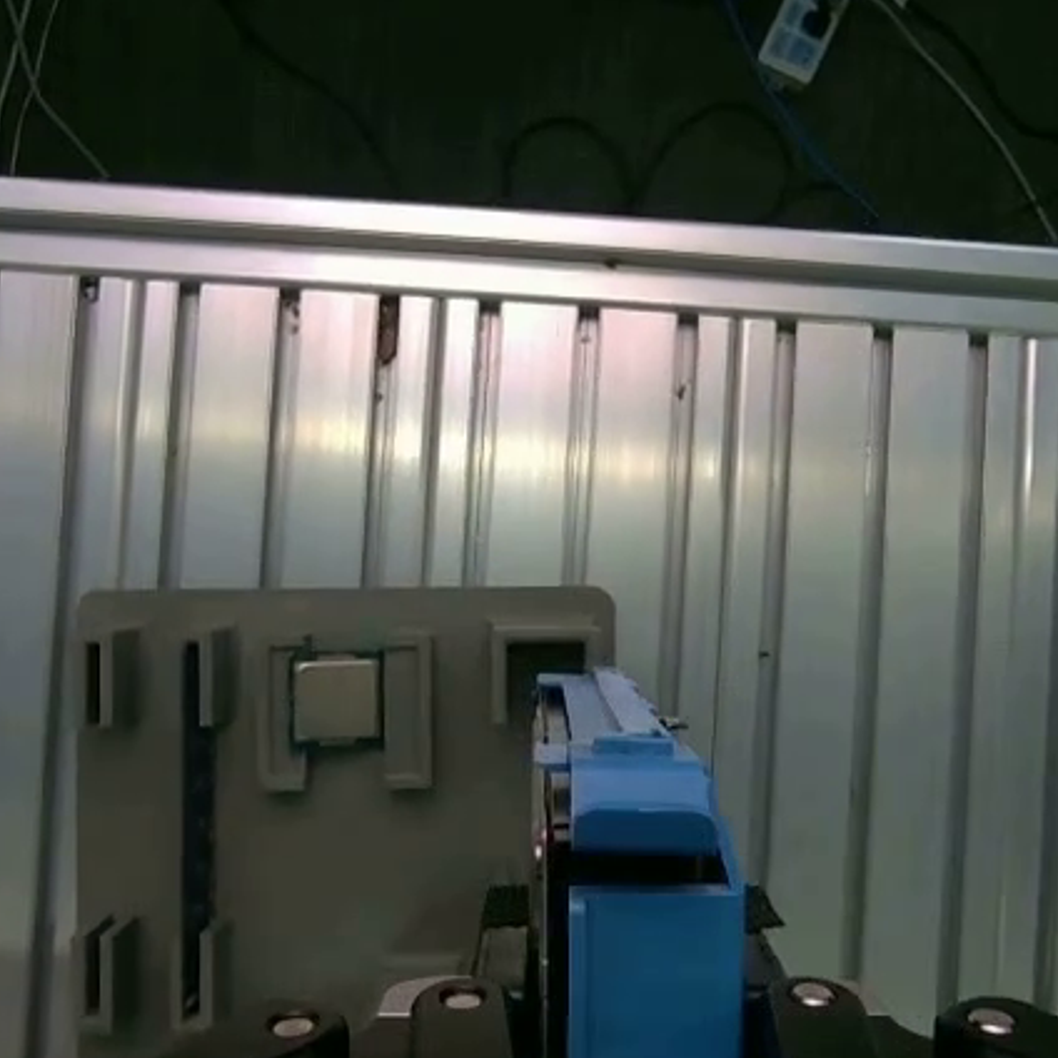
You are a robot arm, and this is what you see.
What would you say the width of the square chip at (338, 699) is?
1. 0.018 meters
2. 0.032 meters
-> 2
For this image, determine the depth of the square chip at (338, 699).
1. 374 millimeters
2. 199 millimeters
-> 1
